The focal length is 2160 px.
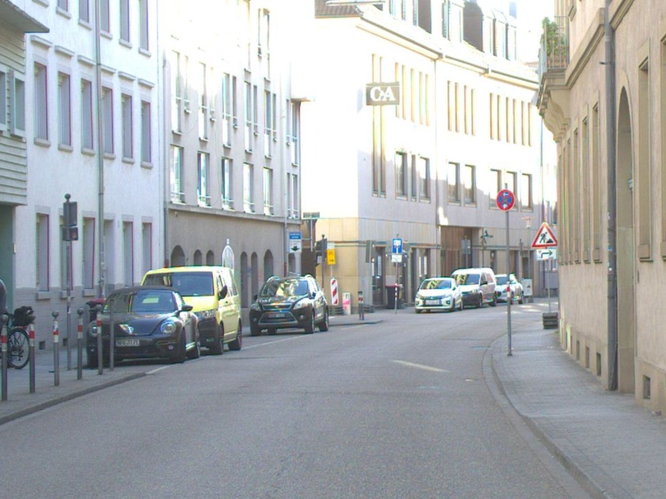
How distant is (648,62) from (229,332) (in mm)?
20084

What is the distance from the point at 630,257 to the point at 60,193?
61.7 feet

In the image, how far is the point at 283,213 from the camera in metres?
71.8

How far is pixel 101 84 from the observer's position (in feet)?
160

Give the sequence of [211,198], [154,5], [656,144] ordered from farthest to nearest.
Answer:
[211,198] → [154,5] → [656,144]

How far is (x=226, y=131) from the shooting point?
63918 millimetres

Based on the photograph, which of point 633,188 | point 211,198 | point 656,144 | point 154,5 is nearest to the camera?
point 656,144

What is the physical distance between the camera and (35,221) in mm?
42611

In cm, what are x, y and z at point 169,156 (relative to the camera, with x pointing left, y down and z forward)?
(426, -240, 5650)

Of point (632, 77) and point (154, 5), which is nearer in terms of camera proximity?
point (632, 77)

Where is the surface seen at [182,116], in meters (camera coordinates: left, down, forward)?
(4.02, -3.55, 57.99)

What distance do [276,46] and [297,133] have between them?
4.73 metres

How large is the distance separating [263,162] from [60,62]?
23709 mm

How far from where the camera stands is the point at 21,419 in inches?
967

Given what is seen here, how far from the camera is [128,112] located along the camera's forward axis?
52.2m

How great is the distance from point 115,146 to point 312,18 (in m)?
28.7

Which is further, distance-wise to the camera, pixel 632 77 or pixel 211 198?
pixel 211 198

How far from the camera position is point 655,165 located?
84.0 feet

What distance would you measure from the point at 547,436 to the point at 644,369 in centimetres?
708

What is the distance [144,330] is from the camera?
40.1 metres

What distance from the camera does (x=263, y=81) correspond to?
6898 cm

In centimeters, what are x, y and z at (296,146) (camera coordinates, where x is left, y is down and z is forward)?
(126, -354, 7491)
